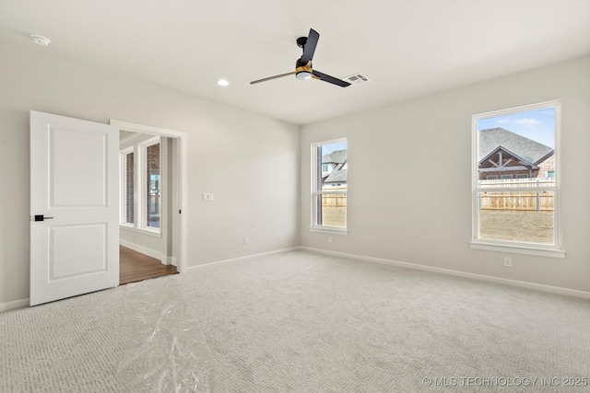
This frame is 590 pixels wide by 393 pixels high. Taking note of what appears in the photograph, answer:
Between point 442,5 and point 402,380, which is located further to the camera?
point 442,5

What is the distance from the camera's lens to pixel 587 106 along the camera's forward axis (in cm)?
319

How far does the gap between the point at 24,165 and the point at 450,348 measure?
14.6ft

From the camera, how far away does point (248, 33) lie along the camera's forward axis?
9.09 feet

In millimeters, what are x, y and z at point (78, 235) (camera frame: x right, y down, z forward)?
(-2525, 452, 3268)

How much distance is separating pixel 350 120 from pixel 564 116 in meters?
3.02

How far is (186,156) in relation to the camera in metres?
4.38

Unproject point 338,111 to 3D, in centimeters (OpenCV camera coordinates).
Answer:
(83, -160, 528)

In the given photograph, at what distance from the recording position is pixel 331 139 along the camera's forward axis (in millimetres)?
5715

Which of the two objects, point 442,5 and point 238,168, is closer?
point 442,5

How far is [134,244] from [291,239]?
350cm

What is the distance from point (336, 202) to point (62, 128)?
440cm

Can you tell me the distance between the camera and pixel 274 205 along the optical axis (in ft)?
18.7

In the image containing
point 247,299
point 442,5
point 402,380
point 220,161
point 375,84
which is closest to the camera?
point 402,380

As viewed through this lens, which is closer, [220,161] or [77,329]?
[77,329]

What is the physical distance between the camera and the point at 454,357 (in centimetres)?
204

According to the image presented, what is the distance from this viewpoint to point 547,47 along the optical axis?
9.89 ft

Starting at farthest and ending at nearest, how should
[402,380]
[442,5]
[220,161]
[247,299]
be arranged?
[220,161], [247,299], [442,5], [402,380]

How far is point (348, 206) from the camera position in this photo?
17.8ft

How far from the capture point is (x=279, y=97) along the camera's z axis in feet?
14.8

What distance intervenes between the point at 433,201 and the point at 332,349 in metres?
3.12

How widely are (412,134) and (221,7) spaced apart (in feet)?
11.2

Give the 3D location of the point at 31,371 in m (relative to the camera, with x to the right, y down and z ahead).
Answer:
(-1.76, 1.17, 1.87)
